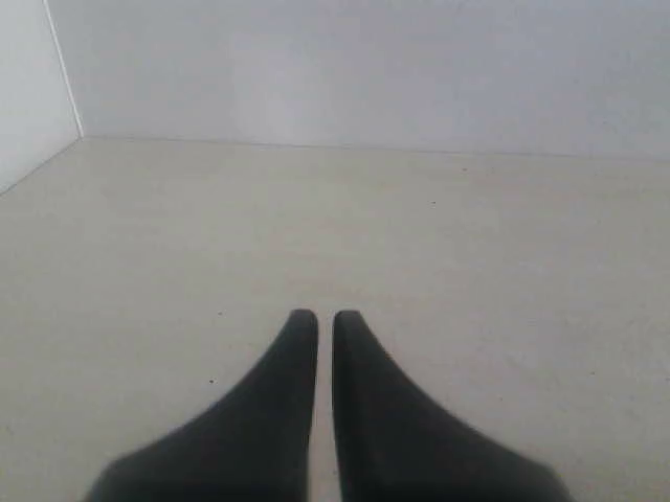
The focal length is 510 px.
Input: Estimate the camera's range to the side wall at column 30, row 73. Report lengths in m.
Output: ~0.597 m
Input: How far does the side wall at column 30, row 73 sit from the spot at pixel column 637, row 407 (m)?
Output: ~0.666 m
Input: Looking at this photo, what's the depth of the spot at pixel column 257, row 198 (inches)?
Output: ~21.9 in
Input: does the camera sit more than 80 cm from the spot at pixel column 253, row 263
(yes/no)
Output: No
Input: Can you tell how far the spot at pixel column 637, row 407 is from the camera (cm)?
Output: ~32.3 cm
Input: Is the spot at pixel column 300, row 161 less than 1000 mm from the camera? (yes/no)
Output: Yes
